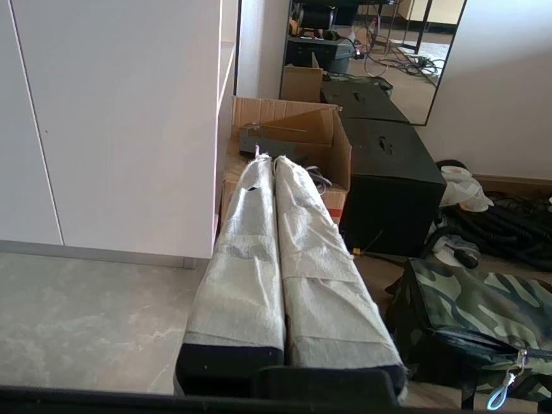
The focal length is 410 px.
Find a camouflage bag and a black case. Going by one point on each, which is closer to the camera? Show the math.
Camouflage bag: at (490, 338), depth ≈ 75.2 cm
Black case: at (397, 180), depth ≈ 104.7 cm
Comparison: 75.2 < 104.7
Closer: camouflage bag
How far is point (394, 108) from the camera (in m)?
1.38
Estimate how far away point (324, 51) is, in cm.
128.8
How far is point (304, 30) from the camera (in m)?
1.25
